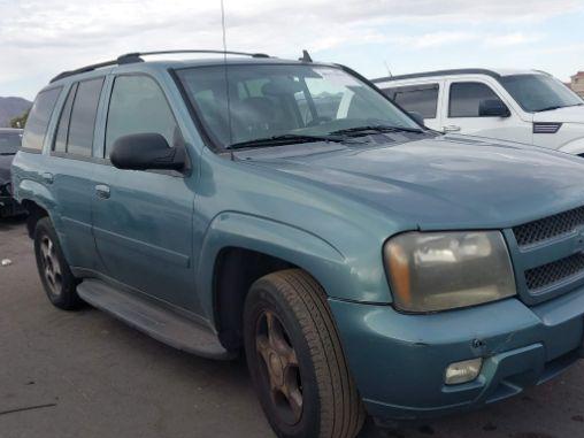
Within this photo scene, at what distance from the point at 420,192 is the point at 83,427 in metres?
2.05

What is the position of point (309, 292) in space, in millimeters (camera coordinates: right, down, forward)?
(70, 289, 2562)

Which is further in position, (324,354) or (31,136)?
(31,136)

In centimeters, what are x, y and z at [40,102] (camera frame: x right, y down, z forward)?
(-202, -93, 538)

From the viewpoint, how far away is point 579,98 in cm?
786

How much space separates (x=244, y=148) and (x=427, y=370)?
4.95 ft

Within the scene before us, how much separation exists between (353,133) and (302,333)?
1448mm

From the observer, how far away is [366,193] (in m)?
2.51

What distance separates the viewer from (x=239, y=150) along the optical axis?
322cm

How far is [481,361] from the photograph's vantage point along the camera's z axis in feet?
7.38

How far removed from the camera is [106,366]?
4037 mm

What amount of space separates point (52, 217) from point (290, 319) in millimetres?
2848

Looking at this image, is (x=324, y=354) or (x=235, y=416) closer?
(x=324, y=354)

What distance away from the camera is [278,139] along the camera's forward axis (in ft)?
11.1

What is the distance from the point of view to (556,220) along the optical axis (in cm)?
257

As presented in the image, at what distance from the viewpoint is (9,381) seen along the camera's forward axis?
392 cm

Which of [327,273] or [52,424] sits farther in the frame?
[52,424]

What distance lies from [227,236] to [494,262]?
1.16 m

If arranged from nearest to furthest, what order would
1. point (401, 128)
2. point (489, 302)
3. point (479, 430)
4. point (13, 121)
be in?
point (489, 302) < point (479, 430) < point (401, 128) < point (13, 121)

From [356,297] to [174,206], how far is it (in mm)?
1309

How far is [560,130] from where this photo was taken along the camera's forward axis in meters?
6.79

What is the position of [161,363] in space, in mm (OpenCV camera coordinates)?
(-798, 887, 4011)

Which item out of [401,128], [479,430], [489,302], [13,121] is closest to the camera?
[489,302]
